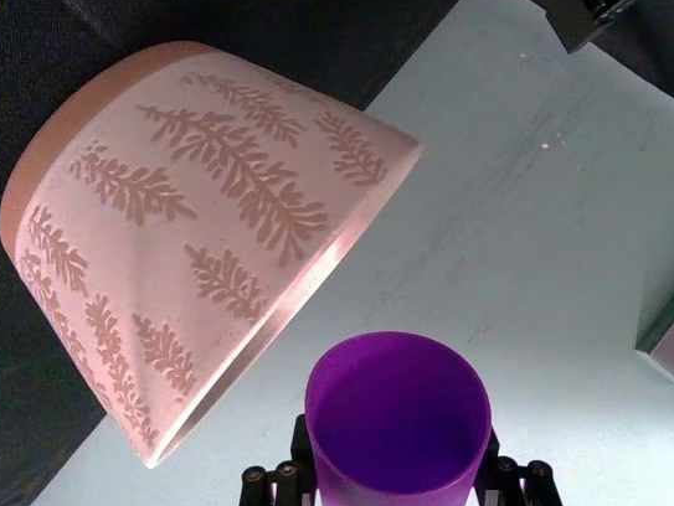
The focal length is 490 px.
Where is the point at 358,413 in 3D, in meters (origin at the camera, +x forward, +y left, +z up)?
(0.164, -0.007, -0.054)

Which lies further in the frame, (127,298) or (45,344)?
(45,344)

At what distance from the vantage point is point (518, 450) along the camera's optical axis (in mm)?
707

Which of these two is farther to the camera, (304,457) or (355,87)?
(355,87)

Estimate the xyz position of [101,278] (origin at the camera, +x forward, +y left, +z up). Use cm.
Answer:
(12.0, 5.7, -0.6)

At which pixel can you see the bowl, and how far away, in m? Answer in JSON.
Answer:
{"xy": [199, 227], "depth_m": 0.113}

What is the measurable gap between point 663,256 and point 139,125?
2.636ft

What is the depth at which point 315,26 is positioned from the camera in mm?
225

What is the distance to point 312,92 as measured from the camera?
14.7cm

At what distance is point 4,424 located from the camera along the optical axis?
0.259 meters

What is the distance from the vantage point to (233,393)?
72.3 centimetres

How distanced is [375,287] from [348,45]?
1.565 ft

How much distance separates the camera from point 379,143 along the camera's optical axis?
0.130 metres

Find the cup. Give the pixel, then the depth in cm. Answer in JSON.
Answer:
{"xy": [396, 429], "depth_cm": 16.5}

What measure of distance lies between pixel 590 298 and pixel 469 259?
0.191 metres

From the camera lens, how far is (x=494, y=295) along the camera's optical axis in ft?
2.353

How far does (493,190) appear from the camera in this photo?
0.723 meters

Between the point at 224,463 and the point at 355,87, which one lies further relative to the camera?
the point at 224,463

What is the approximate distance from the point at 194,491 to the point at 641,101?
2.924 ft
